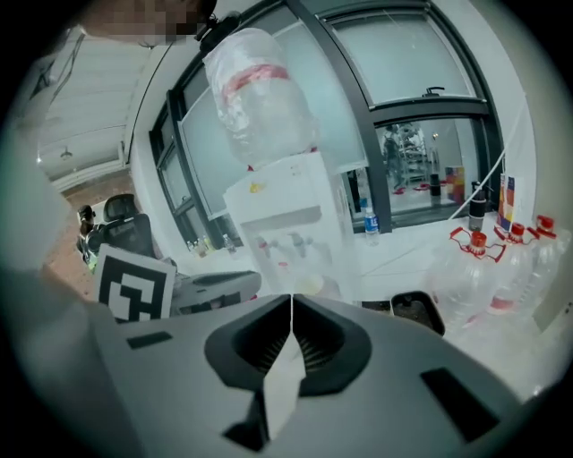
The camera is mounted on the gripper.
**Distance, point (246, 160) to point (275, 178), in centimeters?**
16.1 cm

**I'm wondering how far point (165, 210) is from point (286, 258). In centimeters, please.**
232.7 cm

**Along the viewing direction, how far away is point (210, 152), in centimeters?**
107.3 cm

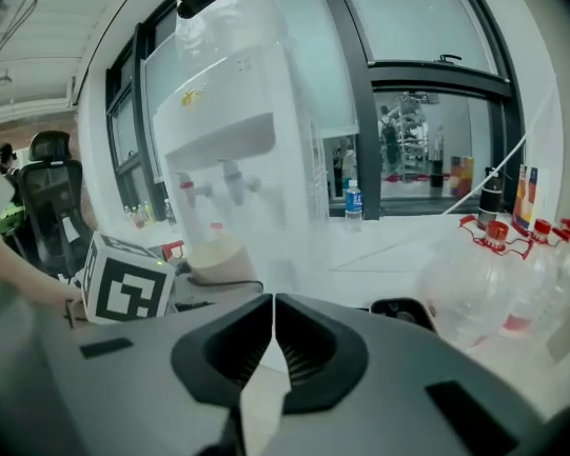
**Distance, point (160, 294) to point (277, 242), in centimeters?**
18.6 cm

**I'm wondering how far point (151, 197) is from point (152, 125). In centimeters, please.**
65.0 cm

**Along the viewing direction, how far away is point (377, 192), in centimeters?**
63.9 cm

